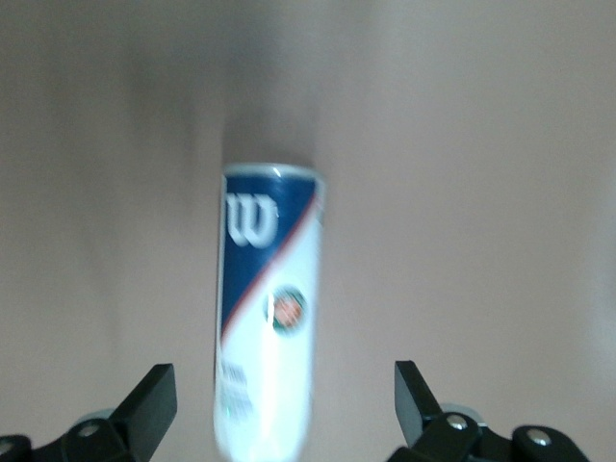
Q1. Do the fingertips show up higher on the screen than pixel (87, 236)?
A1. No.

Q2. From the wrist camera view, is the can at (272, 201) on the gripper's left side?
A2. yes

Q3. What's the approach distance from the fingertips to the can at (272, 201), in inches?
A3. 2.7 inches from the fingertips.

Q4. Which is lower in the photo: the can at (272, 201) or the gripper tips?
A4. The gripper tips are lower in the photo.

